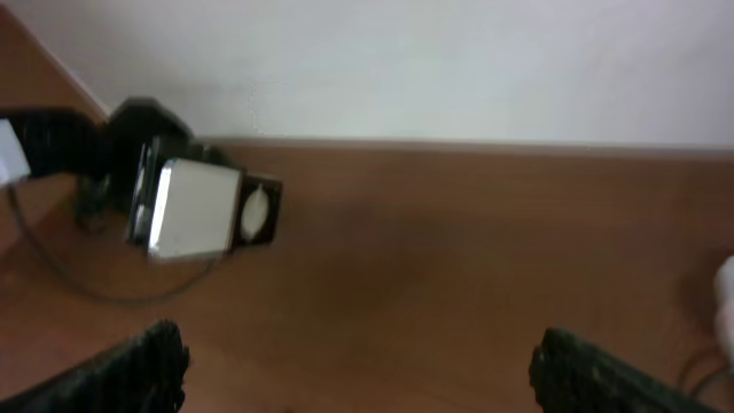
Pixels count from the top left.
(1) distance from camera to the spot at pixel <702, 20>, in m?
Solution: 0.394m.
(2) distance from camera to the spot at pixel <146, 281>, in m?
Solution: 0.611m.
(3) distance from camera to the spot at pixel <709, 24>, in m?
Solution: 0.394m.
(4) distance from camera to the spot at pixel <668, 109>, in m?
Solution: 0.470m.
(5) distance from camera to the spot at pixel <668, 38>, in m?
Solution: 0.415m.
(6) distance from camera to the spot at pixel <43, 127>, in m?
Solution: 0.324m.
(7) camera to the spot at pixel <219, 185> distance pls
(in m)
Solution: 0.310m.
